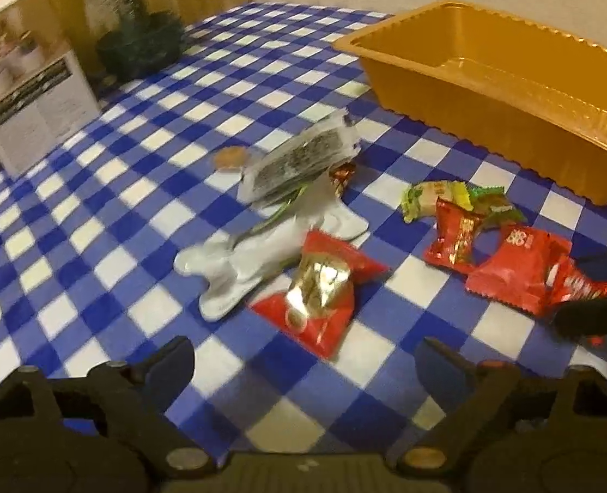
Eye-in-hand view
Input: Distance of the spot at (x=46, y=2) from the lens in m? Leave out the unit.
Output: 0.308
Input: What's the depth to the spot at (x=460, y=196) in m? Leave out the unit.
Output: 0.254
Input: Find the distance between the spot at (x=450, y=14) and the camera. I need it in m. Leave out the unit.
Output: 0.388
Input: how far away is the spot at (x=456, y=157) from the camera in this shot
I need it in m. Leave out the unit.
Output: 0.294
Input: Please determine how far apart the spot at (x=450, y=14) and the spot at (x=460, y=196) are. I need it in m. Leave out the unit.
Output: 0.276
Input: Is it more than 0.17 meters from the camera to the spot at (x=285, y=263)? Reply YES or NO.
Output: YES
Input: How far do you reckon the spot at (x=285, y=263) is from the spot at (x=456, y=157) in m? Leave out the unit.
Output: 0.161
Input: Camera-to-spot at (x=338, y=419) range in m? Leave out the unit.
Output: 0.181
